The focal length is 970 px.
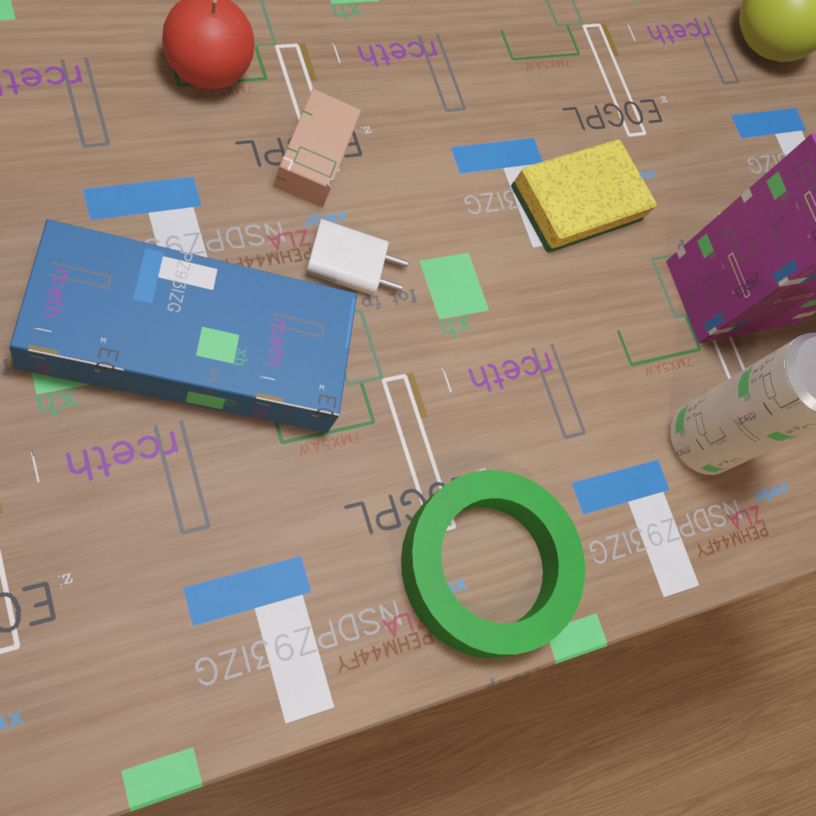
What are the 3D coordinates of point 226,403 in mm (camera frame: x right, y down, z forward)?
(-108, -3, 572)

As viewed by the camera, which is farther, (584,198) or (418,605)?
(584,198)

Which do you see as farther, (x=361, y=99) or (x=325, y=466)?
(x=361, y=99)

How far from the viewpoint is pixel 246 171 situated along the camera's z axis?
647mm

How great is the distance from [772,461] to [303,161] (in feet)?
1.28

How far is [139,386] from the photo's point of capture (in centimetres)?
56.2

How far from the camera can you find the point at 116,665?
0.52m

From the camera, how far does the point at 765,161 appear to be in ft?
2.60

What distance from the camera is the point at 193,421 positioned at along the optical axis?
58.0 cm

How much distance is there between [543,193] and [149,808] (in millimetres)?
921

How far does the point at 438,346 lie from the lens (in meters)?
0.65

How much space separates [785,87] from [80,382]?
24.94 inches

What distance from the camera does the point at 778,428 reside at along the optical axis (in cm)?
58.3

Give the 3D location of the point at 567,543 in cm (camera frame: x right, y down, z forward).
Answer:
(9.9, 8.4, 59.8)

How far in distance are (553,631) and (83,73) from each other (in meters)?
0.47

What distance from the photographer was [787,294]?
648 mm

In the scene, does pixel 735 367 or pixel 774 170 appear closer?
pixel 774 170
